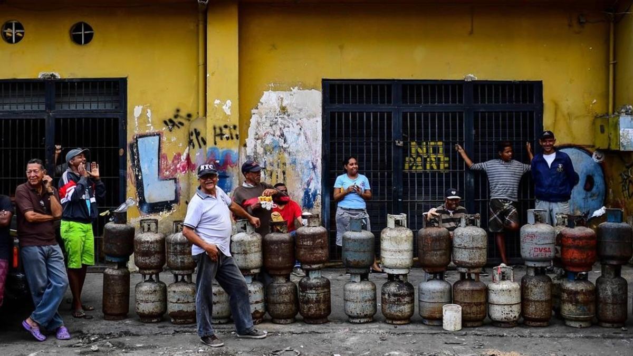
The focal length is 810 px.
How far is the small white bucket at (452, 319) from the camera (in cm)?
868.0
